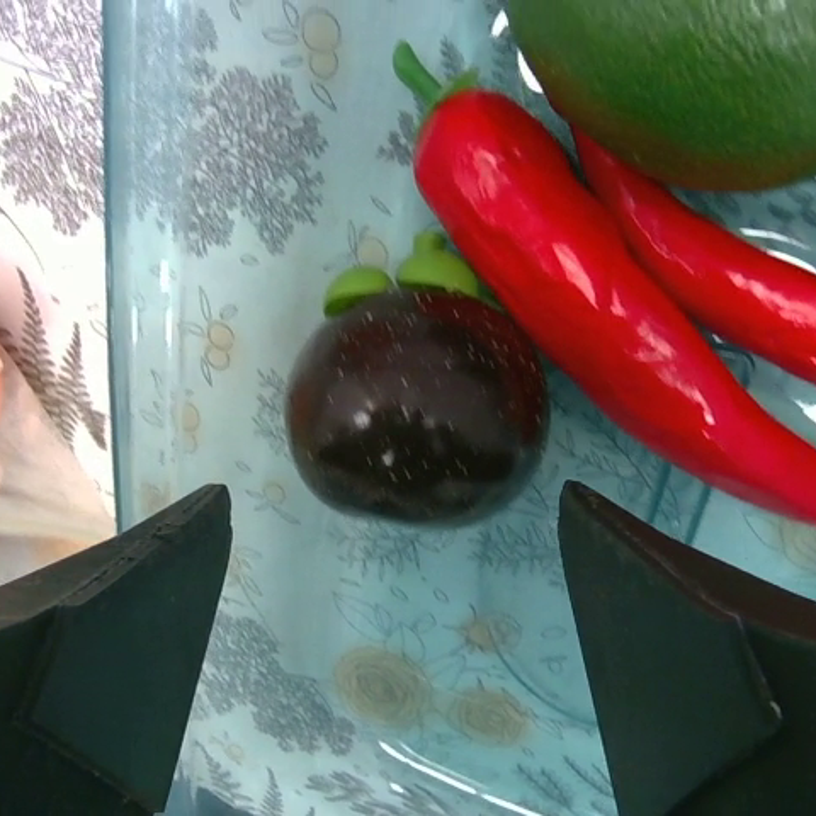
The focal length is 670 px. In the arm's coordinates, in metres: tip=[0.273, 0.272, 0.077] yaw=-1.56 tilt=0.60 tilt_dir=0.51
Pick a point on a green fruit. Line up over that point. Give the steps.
Green fruit: pixel (723, 94)
Going straight down, the gripper lands at: (397, 496)
Error right in the picture: about 0.056 m
Error up in the picture: about 0.081 m
Picture right, in the arm's axes = (cos(yaw), sin(yaw)) = (cos(-1.56), sin(-1.56)) = (0.011, -1.000)
Picture up, in the arm's axes = (-sin(yaw), cos(yaw)) = (1.000, 0.011)
Move = error right * picture right + error up * picture up = 0.056 * (0.011, -1.000) + 0.081 * (1.000, 0.011) = (0.082, -0.055) m
Goal = tip + move = (0.273, 0.272) + (0.082, -0.055) = (0.355, 0.217) m
Length of the move = sqrt(0.082^2 + (-0.055)^2) = 0.099 m
Lined up already (within 0.02 m)? 0.099 >= 0.02, so no
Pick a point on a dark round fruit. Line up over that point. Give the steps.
Dark round fruit: pixel (420, 407)
Going straight down, the gripper lands at: (397, 496)
Error right in the picture: about 0.005 m
Error up in the picture: about 0.022 m
Picture right, in the arm's axes = (cos(yaw), sin(yaw)) = (cos(-1.56), sin(-1.56)) = (0.011, -1.000)
Picture up, in the arm's axes = (-sin(yaw), cos(yaw)) = (1.000, 0.011)
Move = error right * picture right + error up * picture up = 0.005 * (0.011, -1.000) + 0.022 * (1.000, 0.011) = (0.022, -0.005) m
Goal = tip + move = (0.273, 0.272) + (0.022, -0.005) = (0.295, 0.267) m
Length of the move = sqrt(0.022^2 + (-0.005)^2) = 0.023 m
Lined up already (within 0.02 m)? 0.023 >= 0.02, so no
